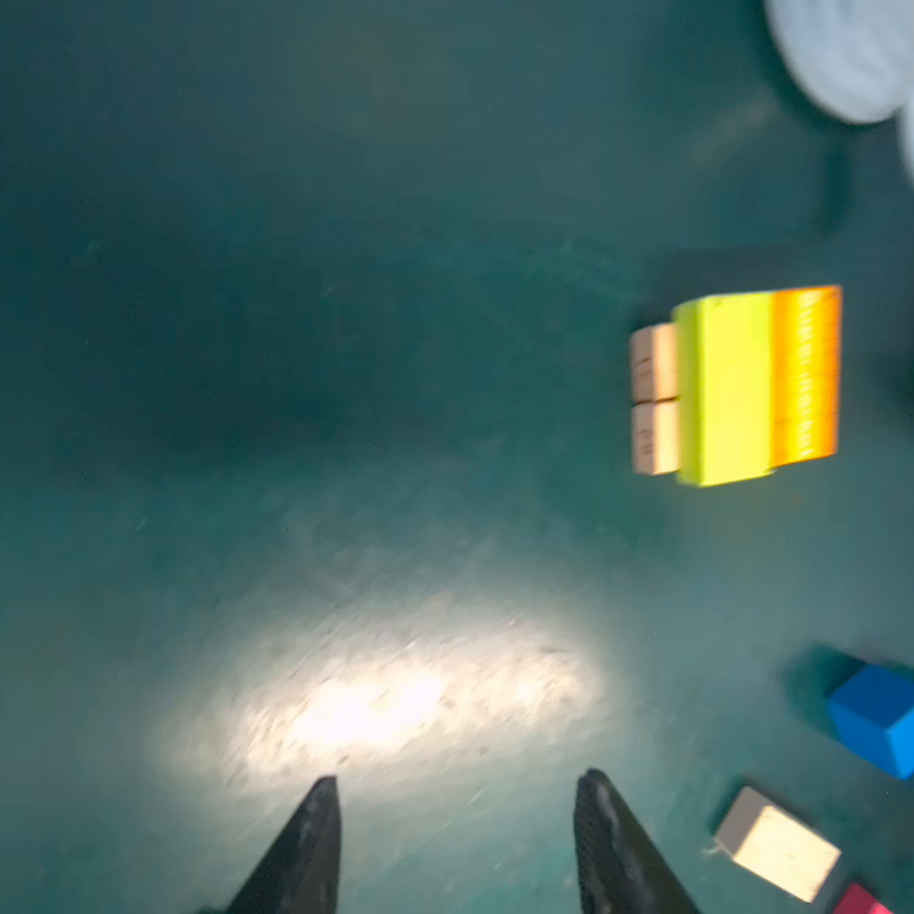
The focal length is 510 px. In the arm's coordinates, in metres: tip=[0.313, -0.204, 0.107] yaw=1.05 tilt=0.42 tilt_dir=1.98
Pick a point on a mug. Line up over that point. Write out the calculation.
Mug: at (876, 59)
Going straight down, the gripper lands at: (383, 619)
Error right in the picture: about 0.170 m
Error up in the picture: about 0.183 m
Picture right, in the arm's axes = (cos(yaw), sin(yaw)) = (cos(1.05), sin(1.05)) = (0.498, 0.867)
Picture up, in the arm's axes = (-sin(yaw), cos(yaw)) = (-0.867, 0.498)
Move = error right * picture right + error up * picture up = 0.170 * (0.498, 0.867) + 0.183 * (-0.867, 0.498) = (-0.074, 0.239) m
Goal = tip + move = (0.313, -0.204) + (-0.074, 0.239) = (0.239, 0.035) m
Length of the move = sqrt((-0.074)^2 + 0.239^2) = 0.250 m
Lined up already (within 0.02 m)? 0.250 >= 0.02, so no
